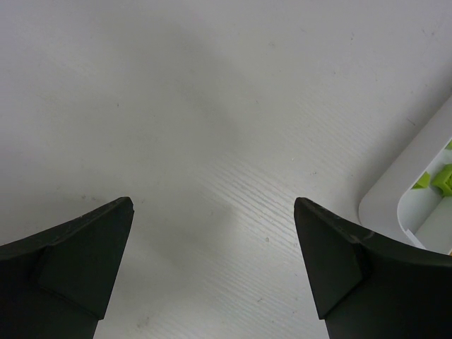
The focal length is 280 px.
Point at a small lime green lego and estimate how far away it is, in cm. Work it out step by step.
Pixel: (424, 183)
Edges: (418, 188), (430, 174)
Span in pixels = sqrt((430 - 418)^2 + (188 - 174)^2) = 18 px
Physical span: about 1.6 cm
Distance = focal length * physical span / span in pixels = 280 * 1.6 / 18 = 24.9 cm
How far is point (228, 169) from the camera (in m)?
0.214
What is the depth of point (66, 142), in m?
0.191
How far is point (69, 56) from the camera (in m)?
0.199
